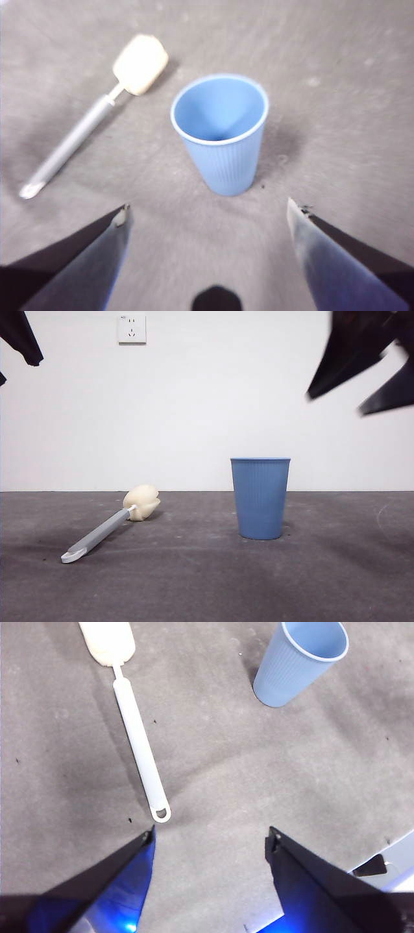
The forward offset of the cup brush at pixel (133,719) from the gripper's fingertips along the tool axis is 0.216 meters.
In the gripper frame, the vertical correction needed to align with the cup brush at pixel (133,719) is 0.019 meters up.
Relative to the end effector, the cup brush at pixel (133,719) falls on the left.
